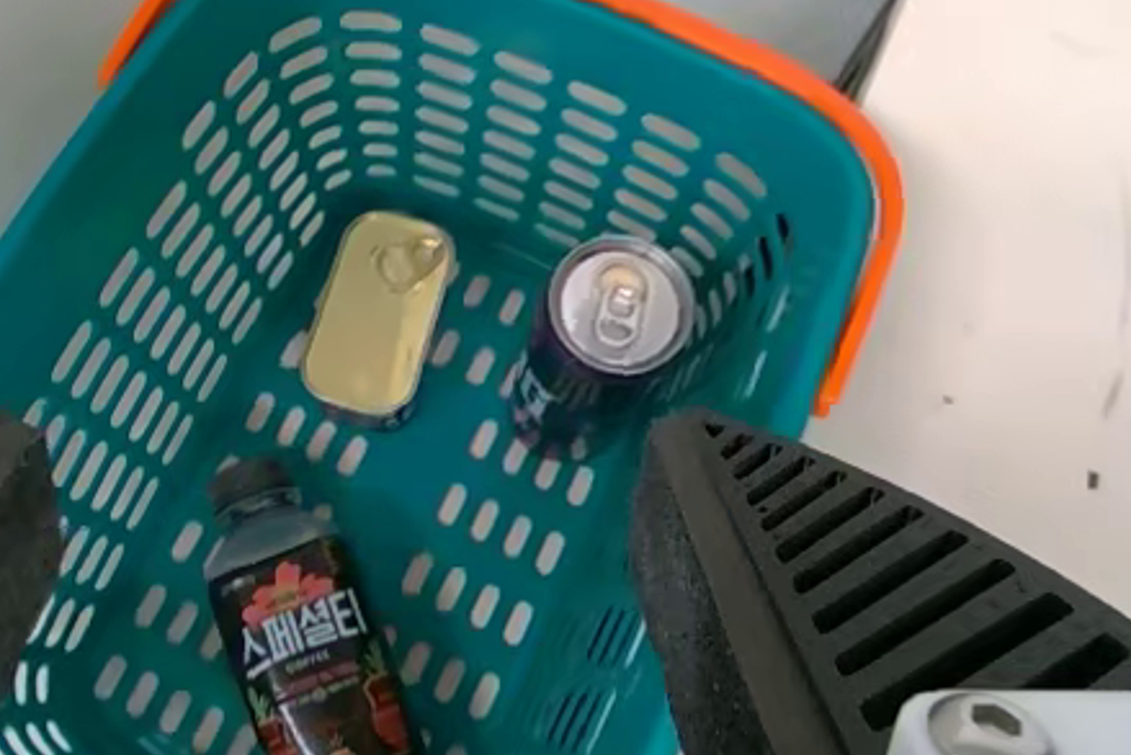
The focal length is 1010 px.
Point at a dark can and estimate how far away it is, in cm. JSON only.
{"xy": [614, 313], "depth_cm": 37.6}
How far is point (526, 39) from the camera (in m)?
0.42
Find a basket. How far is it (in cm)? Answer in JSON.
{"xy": [333, 60], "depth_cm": 45.4}
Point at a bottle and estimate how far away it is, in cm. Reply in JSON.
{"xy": [305, 648], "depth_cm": 41.6}
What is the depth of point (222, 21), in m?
0.39
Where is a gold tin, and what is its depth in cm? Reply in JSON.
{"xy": [398, 261], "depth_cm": 49.6}
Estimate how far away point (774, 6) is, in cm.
53.9
